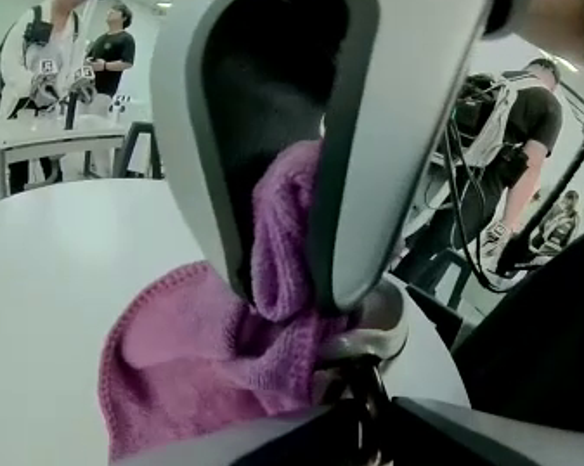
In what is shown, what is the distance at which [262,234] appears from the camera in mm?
91

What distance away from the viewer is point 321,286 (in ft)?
0.272

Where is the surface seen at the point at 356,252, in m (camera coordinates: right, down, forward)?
(0.019, 0.005, 0.076)

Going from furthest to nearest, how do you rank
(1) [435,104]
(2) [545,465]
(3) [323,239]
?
(3) [323,239]
(1) [435,104]
(2) [545,465]

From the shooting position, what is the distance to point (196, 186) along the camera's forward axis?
9.5 cm

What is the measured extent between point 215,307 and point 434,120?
0.092 metres

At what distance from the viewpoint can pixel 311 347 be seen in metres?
0.073

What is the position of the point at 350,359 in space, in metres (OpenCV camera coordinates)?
(0.019, 0.044, 0.082)

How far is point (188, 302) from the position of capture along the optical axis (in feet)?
0.335

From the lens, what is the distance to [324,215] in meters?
0.073

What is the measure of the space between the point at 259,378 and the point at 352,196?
0.063 m

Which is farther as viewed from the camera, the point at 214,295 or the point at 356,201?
the point at 214,295

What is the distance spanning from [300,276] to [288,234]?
15 mm

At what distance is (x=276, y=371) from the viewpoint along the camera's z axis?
0.247ft

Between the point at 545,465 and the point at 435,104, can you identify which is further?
the point at 435,104

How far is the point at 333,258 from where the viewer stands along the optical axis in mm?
77
